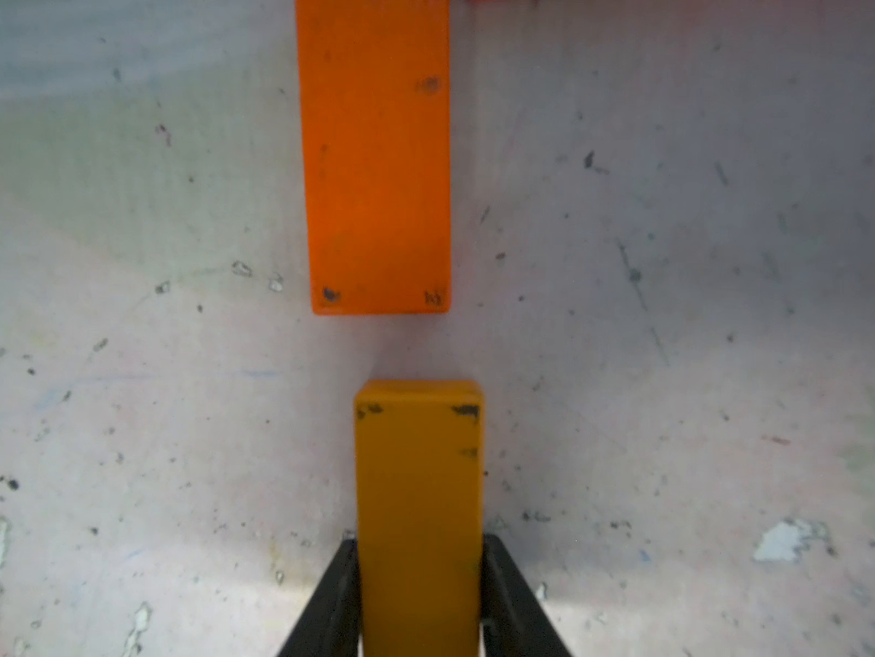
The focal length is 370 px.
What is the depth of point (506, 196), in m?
0.084
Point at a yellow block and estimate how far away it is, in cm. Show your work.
Position in the image: (444, 507)
Endpoints: (358, 518), (480, 518)
Size in pixels = 480 - 358 = 122 px
Actual size ≈ 2.6 cm
Depth = focal length · actual size / size in pixels = 370 · 2.6 / 122 = 7.9 cm
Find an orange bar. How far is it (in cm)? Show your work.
Position in the image: (371, 49)
Endpoints: (303, 157), (449, 156)
Size in pixels = √((449 - 303)² + (157 - 156)²) = 146 px
Actual size ≈ 2.8 cm
Depth = focal length · actual size / size in pixels = 370 · 2.8 / 146 = 7.1 cm
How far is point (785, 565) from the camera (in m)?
0.092
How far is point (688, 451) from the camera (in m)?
0.090
